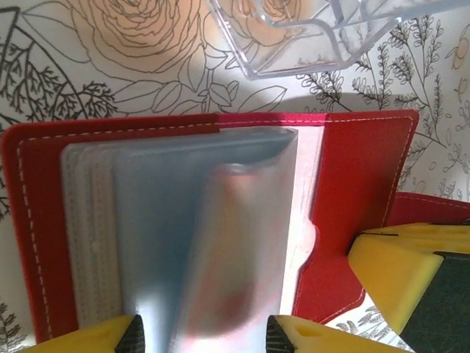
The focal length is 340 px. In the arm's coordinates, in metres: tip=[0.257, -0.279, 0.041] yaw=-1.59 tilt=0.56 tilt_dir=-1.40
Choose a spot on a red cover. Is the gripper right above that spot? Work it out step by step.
Red cover: pixel (31, 215)
Where the gripper would land: (194, 318)
Error right in the image ≈ -0.036 m
Error up in the image ≈ 0.035 m
Image right, in the arm's axes = (cos(yaw), sin(yaw)) = (cos(-1.59), sin(-1.59)) = (-0.019, -1.000)
Image up, in the arm's axes = (-sin(yaw), cos(yaw)) = (1.000, -0.019)
Move = error right * image right + error up * image up = -0.036 * (-0.019, -1.000) + 0.035 * (1.000, -0.019) = (0.036, 0.035) m
New position = tip + move = (0.257, -0.279) + (0.036, 0.035) = (0.293, -0.244) m
Distance to move = sqrt(0.036^2 + 0.035^2) = 0.050 m
Lined up (within 0.02 m)? 0.050 >= 0.02, so no
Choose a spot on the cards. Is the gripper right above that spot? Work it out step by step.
Cards: pixel (179, 232)
Where the gripper would land: (194, 318)
Error right in the image ≈ -0.002 m
Error up in the image ≈ 0.026 m
Image right, in the arm's axes = (cos(yaw), sin(yaw)) = (cos(-1.59), sin(-1.59)) = (-0.019, -1.000)
Image up, in the arm's axes = (-sin(yaw), cos(yaw)) = (1.000, -0.019)
Move = error right * image right + error up * image up = -0.002 * (-0.019, -1.000) + 0.026 * (1.000, -0.019) = (0.026, 0.002) m
New position = tip + move = (0.257, -0.279) + (0.026, 0.002) = (0.283, -0.277) m
Distance to move = sqrt(0.026^2 + 0.002^2) = 0.026 m
Lined up (within 0.02 m)? 0.026 >= 0.02, so no
